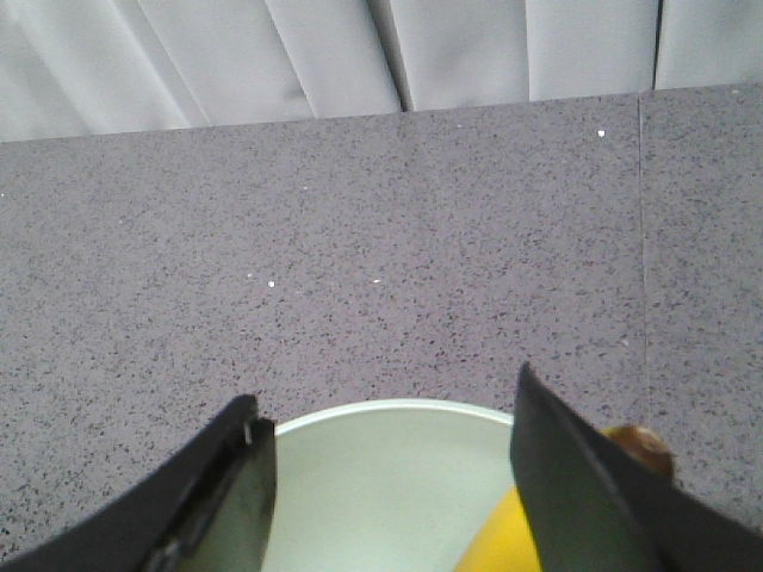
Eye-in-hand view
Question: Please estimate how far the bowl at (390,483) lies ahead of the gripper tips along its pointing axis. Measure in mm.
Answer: 69 mm.

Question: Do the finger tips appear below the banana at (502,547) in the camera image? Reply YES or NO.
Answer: NO.

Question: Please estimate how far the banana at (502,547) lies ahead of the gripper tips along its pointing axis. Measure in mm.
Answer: 18 mm.

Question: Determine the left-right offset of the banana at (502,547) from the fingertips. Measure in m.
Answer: Right 0.028 m.

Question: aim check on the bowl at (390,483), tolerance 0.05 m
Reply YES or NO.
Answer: NO.

